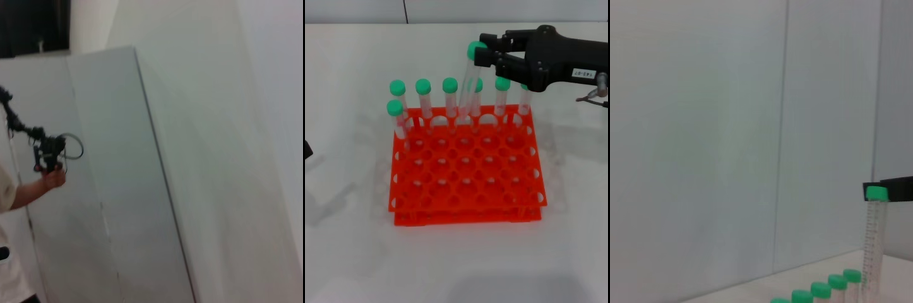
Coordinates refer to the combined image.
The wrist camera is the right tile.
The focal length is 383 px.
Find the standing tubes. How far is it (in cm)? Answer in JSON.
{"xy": [820, 290], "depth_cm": 40.1}
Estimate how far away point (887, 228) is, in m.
0.95
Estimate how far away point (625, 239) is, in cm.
53.4
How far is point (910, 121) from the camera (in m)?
0.91
